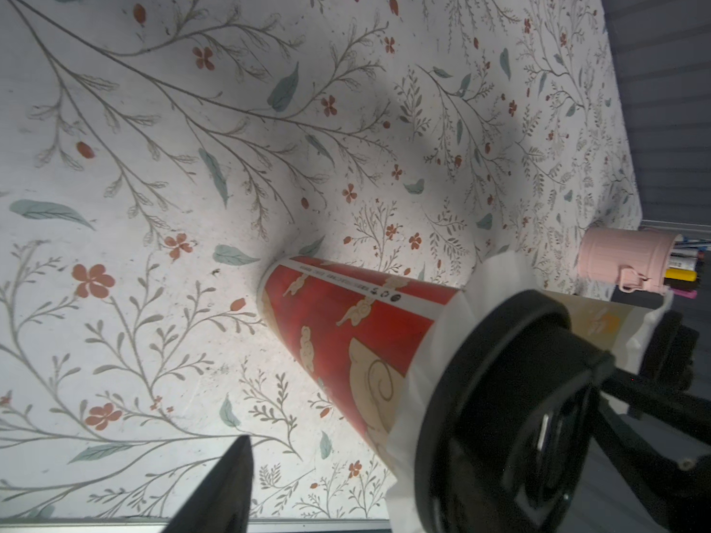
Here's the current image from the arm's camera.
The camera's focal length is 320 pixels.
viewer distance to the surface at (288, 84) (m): 0.22
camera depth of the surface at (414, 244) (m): 0.32
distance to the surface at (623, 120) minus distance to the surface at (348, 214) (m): 0.33
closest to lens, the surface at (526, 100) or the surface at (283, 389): surface at (283, 389)
